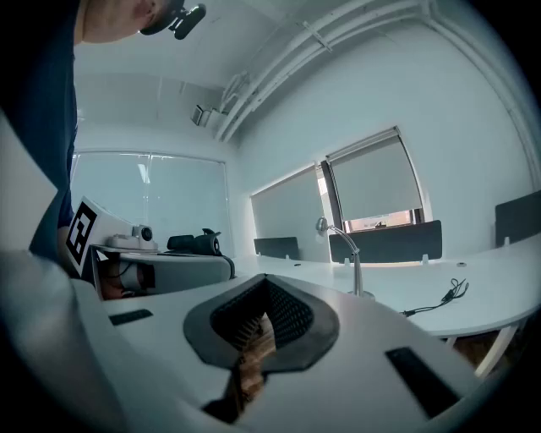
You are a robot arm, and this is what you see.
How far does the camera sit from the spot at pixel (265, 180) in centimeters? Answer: 173 centimeters.
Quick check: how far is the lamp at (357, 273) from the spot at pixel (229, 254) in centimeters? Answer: 180 centimeters.
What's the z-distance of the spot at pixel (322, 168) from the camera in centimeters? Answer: 130 centimeters.
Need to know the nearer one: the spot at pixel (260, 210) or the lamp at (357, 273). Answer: The lamp at (357, 273).
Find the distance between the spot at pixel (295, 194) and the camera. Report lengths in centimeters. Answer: 149 centimeters.
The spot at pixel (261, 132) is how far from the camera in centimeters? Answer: 177 centimeters.
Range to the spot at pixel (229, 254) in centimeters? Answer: 188 centimeters.
